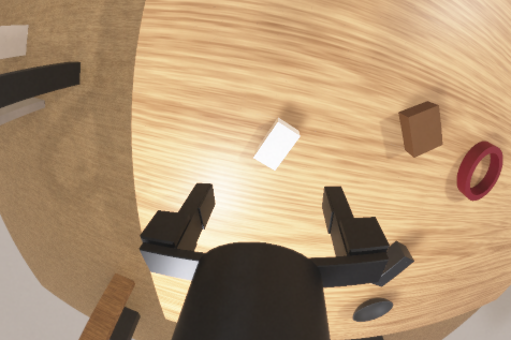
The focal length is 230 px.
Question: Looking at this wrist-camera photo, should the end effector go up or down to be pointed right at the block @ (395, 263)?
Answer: Down, toward the block @ (395, 263).

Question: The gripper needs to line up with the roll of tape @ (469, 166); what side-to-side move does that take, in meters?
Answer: My estimate is 0.291 meters right.

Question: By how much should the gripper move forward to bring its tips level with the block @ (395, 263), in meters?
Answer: The block @ (395, 263) is 0.080 meters ahead.

